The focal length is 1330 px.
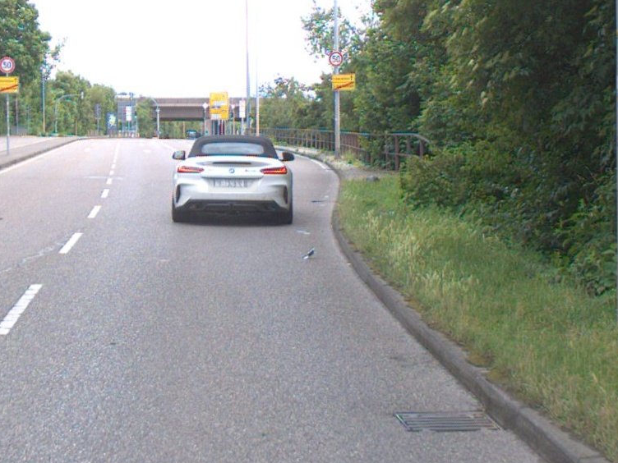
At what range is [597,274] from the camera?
11.3 meters

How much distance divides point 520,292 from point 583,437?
4109mm

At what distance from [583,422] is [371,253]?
7.40m

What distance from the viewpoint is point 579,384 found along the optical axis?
264 inches

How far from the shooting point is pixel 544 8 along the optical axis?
13.8 m

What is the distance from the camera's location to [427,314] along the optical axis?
9.69m

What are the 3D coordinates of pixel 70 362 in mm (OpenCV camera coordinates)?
(-1473, 775, 8184)

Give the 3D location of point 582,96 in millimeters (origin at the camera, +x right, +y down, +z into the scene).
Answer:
(2761, -1317, 13742)

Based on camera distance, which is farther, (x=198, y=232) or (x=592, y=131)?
(x=198, y=232)

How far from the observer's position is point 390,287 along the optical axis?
455 inches

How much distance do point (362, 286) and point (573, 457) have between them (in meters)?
5.89

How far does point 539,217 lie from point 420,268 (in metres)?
5.30

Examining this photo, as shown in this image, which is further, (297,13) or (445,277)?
(297,13)

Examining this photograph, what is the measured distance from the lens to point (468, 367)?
8.18 meters

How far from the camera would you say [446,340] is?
8922 millimetres

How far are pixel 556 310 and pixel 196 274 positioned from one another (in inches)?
163

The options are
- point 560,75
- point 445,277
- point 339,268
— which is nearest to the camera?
point 445,277

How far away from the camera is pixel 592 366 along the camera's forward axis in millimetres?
7154

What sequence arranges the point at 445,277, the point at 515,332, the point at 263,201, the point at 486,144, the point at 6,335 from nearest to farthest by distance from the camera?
the point at 515,332 < the point at 6,335 < the point at 445,277 < the point at 263,201 < the point at 486,144

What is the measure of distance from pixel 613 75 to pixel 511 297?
429cm

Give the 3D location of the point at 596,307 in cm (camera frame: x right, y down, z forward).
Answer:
(200, 50, 958)

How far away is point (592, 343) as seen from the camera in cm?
806

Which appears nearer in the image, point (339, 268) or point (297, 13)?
point (339, 268)
